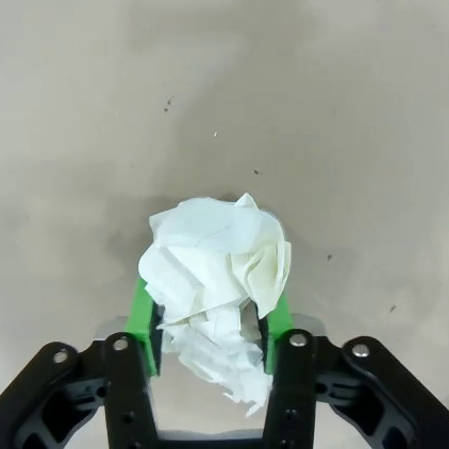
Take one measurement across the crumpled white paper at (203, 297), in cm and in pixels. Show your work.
True span ≈ 4.3 cm
Opposite edges: (145, 288), (274, 309)
Span in pixels = sqrt((274 - 145)^2 + (309 - 288)^2) = 131 px
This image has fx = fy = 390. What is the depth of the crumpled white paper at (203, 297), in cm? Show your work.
Distance = focal length * true span / span in pixels = 390 * 4.3 / 131 = 12.8 cm
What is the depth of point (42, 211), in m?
0.142
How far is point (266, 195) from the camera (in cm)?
13.5
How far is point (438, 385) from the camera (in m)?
0.188
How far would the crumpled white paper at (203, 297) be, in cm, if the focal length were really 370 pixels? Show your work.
Distance = focal length * true span / span in pixels = 370 * 4.3 / 131 = 12.1 cm
